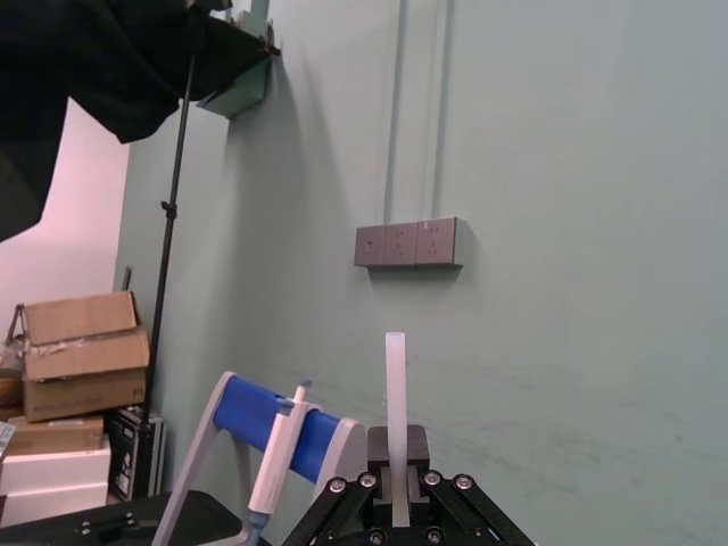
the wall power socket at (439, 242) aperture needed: 8.5 cm
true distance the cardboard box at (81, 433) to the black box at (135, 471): 44.2 cm
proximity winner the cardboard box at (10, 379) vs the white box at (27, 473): The white box
